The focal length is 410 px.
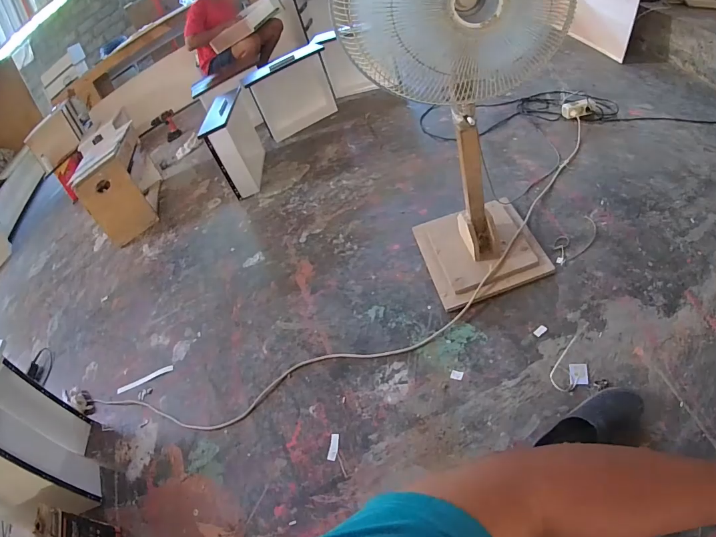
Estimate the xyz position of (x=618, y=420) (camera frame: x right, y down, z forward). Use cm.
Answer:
(49.1, 29.6, 63.5)

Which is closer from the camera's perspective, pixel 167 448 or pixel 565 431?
pixel 565 431

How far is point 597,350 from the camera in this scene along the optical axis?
2.725 ft

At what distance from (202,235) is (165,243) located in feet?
0.76

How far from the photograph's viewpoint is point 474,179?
93.9cm

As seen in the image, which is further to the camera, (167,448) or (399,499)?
(167,448)

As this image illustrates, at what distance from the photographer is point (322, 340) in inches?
44.45

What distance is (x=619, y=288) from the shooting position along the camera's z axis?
3.000 ft

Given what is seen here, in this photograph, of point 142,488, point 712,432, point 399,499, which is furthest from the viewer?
point 142,488

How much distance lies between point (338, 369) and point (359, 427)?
6.78 inches

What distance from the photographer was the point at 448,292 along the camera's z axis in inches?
42.35

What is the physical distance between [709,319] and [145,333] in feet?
6.06

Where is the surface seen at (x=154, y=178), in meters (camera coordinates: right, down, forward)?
(-1.225, -0.534, 2.181)

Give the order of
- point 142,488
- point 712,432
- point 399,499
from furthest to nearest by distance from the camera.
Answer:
1. point 142,488
2. point 712,432
3. point 399,499

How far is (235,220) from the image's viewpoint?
1680 mm

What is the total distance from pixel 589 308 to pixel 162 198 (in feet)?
6.93

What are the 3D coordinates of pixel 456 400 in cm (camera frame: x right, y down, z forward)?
(22.1, 30.4, 89.3)

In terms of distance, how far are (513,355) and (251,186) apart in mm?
1244

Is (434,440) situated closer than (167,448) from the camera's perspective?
Yes

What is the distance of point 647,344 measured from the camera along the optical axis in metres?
0.79

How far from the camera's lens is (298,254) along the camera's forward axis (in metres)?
1.39

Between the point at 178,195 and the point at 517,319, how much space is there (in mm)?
1805

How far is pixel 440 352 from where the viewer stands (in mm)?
983
